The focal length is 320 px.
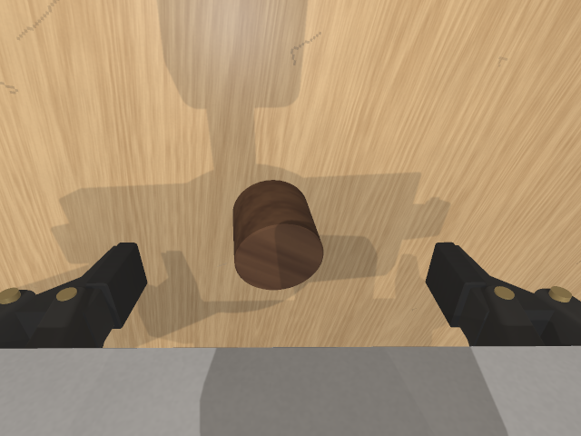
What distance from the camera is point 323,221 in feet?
0.48

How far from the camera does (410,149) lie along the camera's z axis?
131mm

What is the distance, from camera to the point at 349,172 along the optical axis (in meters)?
0.13

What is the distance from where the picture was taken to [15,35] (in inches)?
3.49

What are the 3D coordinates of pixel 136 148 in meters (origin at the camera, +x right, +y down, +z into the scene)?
(-0.054, -0.024, 0.113)

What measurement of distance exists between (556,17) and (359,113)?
0.235 ft

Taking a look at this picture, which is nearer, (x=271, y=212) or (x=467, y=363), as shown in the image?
(x=467, y=363)

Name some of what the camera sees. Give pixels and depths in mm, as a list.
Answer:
- cylinder [274,236]: 107 mm

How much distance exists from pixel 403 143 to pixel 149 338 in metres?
0.16

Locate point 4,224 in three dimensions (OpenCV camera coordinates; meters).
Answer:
(-0.108, 0.003, 0.122)

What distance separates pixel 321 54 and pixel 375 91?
24 millimetres

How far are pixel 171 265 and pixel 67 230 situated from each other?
0.04 m

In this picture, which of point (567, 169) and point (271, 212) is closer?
point (271, 212)

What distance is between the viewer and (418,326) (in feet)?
0.70

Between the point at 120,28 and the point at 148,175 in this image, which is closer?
the point at 120,28

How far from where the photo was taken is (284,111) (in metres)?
0.11

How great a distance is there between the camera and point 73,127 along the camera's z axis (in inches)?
4.14

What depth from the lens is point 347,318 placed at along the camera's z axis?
0.19m
